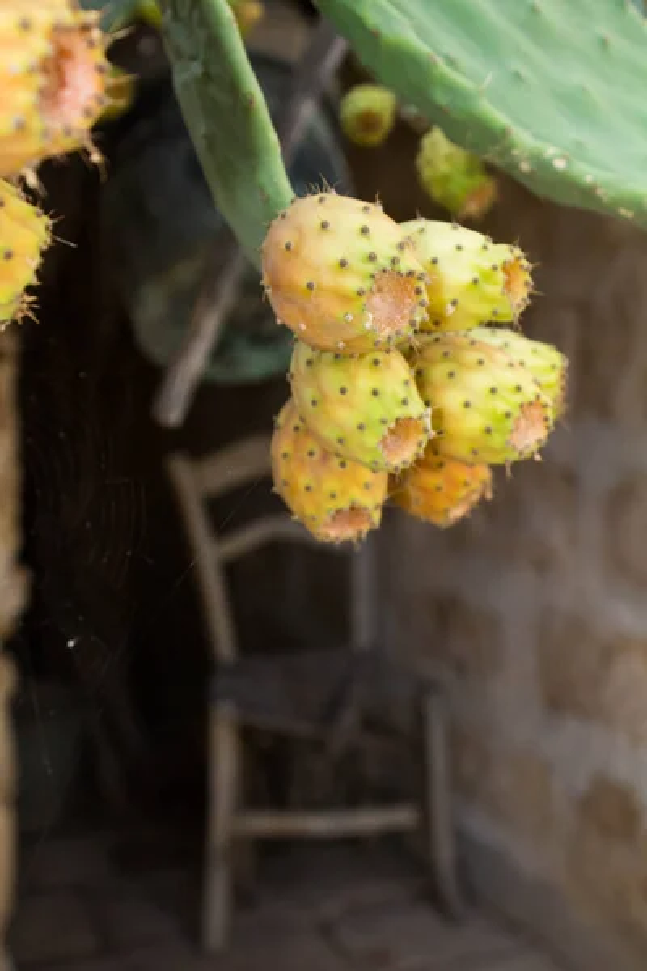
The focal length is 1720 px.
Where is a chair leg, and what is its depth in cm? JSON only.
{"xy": [219, 826], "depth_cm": 301.5}
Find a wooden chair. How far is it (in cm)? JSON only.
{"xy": [300, 699], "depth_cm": 299.2}
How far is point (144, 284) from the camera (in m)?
1.878
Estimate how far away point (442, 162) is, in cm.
173.0
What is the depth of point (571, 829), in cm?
279.2
